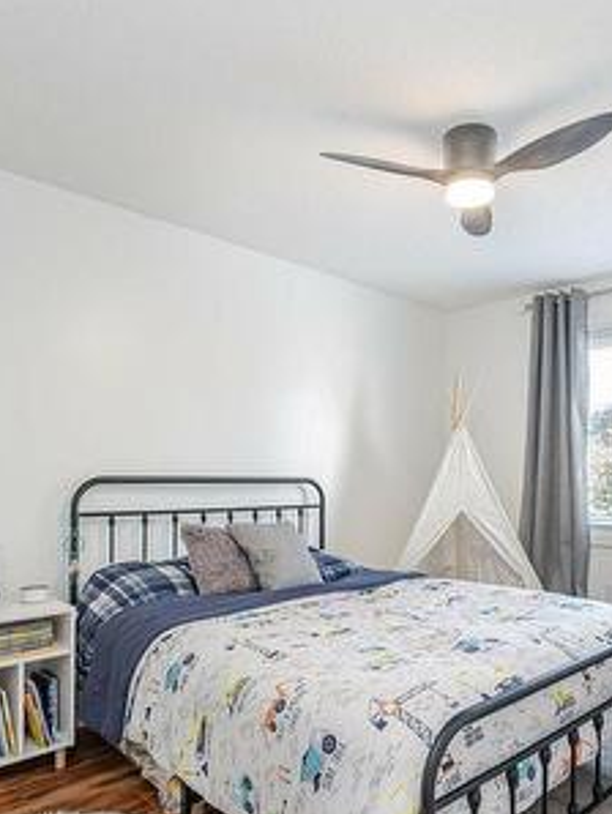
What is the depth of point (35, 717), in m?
2.62
